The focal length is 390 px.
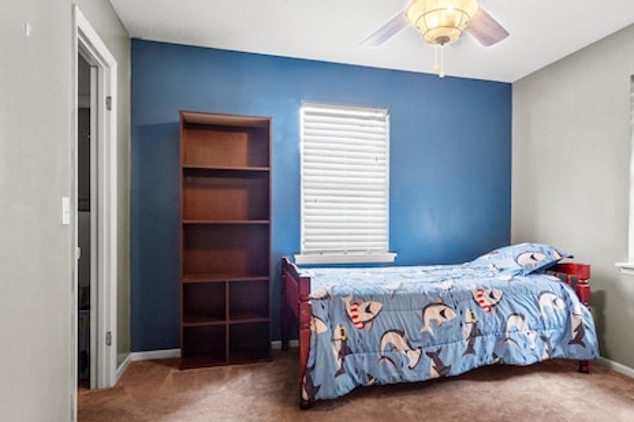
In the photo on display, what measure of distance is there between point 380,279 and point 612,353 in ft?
6.24

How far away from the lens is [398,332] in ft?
7.86

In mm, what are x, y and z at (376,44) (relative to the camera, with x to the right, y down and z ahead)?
(390, -1066, 2489)

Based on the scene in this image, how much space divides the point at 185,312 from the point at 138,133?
150 centimetres

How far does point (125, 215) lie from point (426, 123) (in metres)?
2.81

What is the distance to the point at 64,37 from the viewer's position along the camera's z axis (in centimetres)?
196

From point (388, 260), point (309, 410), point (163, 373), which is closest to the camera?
point (309, 410)

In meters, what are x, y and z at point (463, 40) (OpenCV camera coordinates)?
(1.17, -1.35, 3.02)

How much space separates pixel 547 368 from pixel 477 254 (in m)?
1.29

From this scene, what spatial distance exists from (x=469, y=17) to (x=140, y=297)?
3.03 m

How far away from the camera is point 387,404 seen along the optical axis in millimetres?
2311

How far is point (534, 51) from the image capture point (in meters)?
3.21

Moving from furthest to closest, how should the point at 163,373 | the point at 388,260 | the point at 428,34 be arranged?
the point at 388,260 > the point at 163,373 > the point at 428,34

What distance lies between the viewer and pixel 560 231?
3.32 metres

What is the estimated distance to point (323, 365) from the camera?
2.25 m

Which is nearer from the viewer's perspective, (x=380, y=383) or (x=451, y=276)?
(x=380, y=383)

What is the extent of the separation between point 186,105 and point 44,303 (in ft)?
6.67

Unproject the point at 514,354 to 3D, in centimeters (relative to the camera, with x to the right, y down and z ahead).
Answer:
(136, 98, 254)

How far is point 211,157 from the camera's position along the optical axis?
3303 millimetres

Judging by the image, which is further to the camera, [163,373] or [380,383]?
[163,373]

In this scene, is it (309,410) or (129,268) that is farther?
(129,268)

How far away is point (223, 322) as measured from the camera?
9.69ft

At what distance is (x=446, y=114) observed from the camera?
3.83 m
